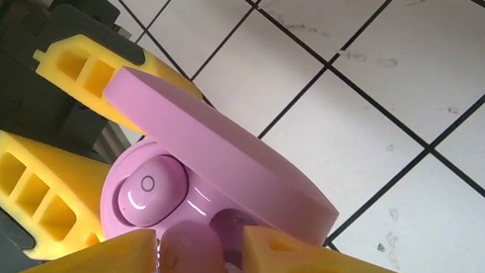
> Leaving out the nearer of the tile at (433, 52) and the tiny purple earbud at (156, 188) to the camera, is the tiny purple earbud at (156, 188) the one left?
No.
> Is there more horizontal room between the tile at (433, 52) and the left edge of the photo than between it and the right edge?
Yes.
> Going sideways from the right border of the picture to the tile at (433, 52), would the path cross the tiny purple earbud at (156, 188)'s horizontal position?
No.
